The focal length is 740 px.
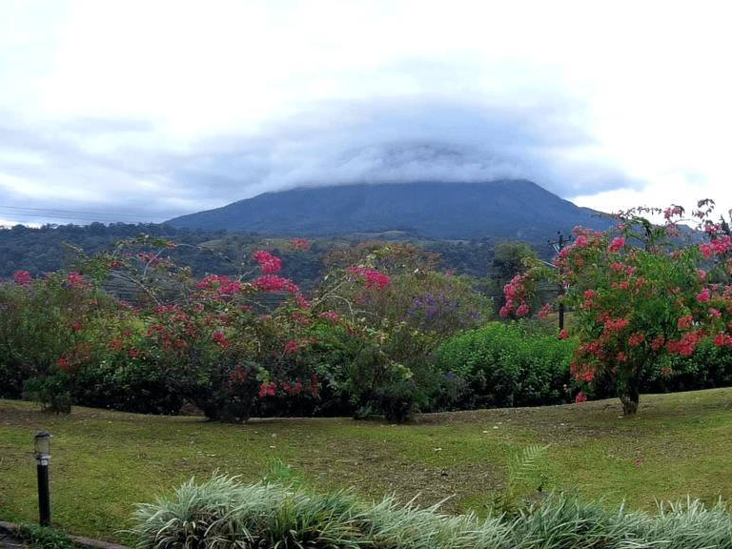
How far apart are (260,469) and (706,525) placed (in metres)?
3.57

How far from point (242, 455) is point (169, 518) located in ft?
9.16

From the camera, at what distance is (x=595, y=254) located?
29.9 ft

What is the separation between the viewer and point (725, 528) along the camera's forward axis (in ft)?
12.6

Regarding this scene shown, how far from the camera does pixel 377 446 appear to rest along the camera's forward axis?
24.0 feet

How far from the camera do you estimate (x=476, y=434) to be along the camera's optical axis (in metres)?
8.05

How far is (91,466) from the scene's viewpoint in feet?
20.2

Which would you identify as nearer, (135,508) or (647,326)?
(135,508)

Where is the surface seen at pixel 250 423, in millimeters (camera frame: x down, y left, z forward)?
(1797, 1394, 8912)

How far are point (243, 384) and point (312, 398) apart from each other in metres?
1.70

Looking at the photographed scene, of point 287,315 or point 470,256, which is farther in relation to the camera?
point 470,256

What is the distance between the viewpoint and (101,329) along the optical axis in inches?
356

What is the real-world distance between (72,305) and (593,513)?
273 inches

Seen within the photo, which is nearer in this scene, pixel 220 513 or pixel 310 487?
pixel 220 513

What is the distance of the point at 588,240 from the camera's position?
922cm

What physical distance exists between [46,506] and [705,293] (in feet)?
22.6

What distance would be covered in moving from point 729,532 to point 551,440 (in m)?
3.78

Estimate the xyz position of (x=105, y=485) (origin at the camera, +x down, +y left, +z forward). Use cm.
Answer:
(159, 197, 561)

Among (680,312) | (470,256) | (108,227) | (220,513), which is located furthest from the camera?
(470,256)

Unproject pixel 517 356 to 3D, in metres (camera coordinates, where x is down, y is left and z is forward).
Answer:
(1.28, -2.35, 11.43)

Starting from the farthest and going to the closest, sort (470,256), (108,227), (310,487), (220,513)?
1. (470,256)
2. (108,227)
3. (310,487)
4. (220,513)

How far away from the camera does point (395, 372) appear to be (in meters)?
8.77

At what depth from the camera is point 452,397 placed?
995 centimetres
